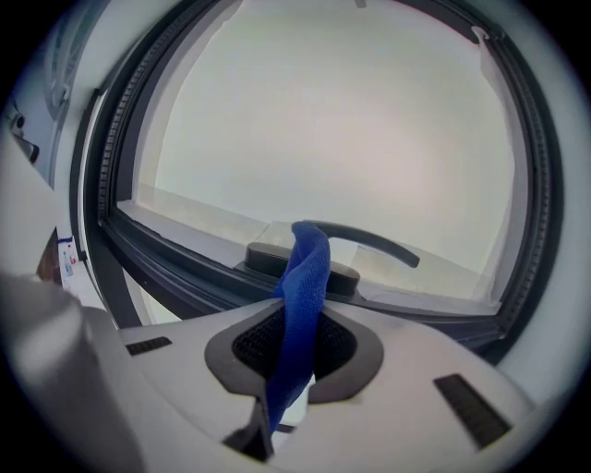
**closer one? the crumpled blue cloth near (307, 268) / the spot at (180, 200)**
It's the crumpled blue cloth near (307, 268).

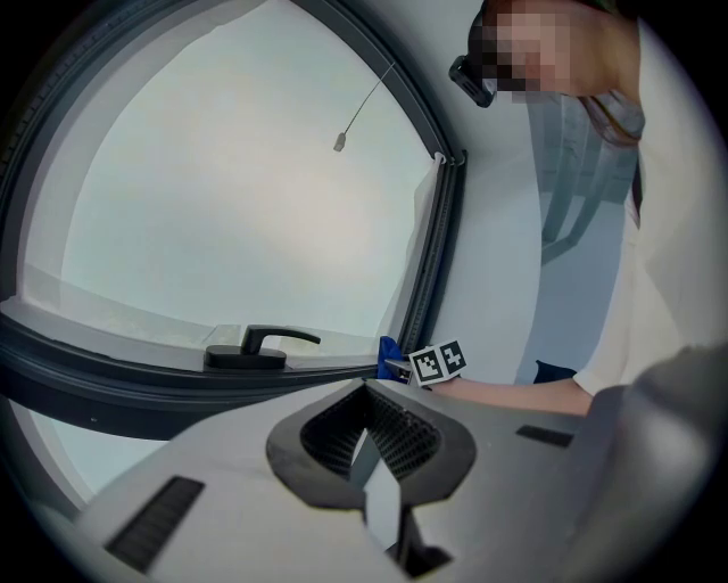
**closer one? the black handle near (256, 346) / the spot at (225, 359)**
It's the spot at (225, 359).

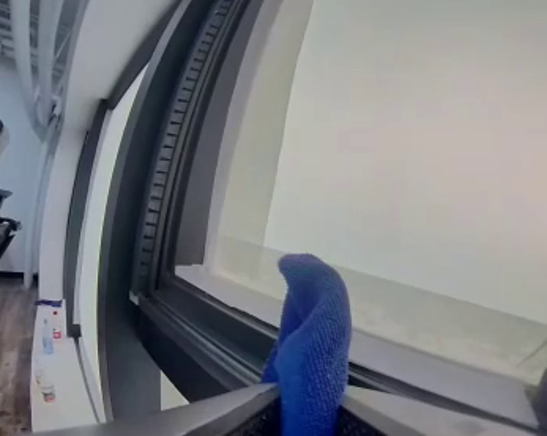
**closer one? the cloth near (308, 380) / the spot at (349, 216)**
It's the cloth near (308, 380).

